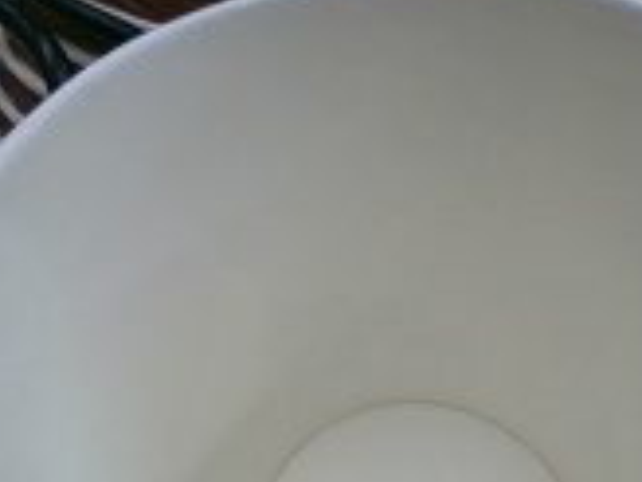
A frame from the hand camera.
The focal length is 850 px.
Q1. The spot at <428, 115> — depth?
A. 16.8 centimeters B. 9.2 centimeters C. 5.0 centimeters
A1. B.

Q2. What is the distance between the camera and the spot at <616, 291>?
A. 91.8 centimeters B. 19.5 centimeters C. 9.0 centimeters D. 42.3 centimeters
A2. C.

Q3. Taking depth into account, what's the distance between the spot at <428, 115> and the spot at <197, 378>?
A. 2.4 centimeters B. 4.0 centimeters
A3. B.

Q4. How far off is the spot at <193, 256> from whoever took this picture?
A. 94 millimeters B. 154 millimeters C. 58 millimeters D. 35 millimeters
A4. A.

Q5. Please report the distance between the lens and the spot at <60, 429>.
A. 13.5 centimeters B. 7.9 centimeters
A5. B.

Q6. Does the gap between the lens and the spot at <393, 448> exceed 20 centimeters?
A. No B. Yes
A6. A.

